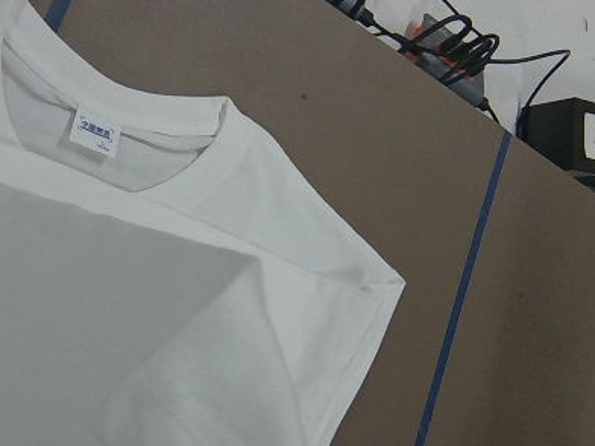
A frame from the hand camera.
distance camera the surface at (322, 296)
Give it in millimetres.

538 mm.

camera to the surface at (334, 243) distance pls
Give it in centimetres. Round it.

55 cm.

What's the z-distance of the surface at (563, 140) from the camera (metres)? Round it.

0.79 m.

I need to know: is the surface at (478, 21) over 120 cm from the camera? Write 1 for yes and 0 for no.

0

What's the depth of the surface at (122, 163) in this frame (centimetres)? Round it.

45 cm.

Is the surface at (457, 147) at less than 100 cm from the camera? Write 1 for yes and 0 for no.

1

